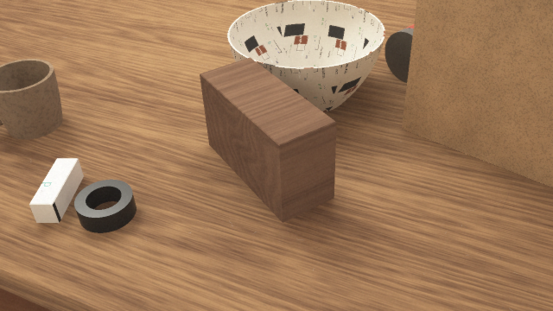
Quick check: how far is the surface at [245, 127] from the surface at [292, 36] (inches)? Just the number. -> 10.0
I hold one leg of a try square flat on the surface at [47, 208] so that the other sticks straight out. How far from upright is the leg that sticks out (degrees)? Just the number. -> 88
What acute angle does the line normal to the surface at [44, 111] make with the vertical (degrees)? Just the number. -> 83
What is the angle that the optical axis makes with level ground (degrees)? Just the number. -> 38
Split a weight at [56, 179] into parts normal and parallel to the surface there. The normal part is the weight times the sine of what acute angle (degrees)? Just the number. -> 90
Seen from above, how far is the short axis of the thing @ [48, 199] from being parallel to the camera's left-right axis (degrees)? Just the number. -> 5
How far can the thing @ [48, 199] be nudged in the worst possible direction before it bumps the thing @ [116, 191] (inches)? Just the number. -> 0.6
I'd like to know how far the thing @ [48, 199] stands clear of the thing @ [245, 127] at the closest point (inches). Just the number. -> 5.1
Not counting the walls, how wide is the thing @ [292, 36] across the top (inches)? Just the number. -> 6.8
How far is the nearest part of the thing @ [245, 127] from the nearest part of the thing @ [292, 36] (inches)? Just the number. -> 0.2
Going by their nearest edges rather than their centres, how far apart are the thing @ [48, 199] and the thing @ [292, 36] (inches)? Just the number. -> 7.6
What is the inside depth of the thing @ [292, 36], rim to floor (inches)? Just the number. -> 2.9
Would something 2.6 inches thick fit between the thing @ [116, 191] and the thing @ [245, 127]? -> Yes
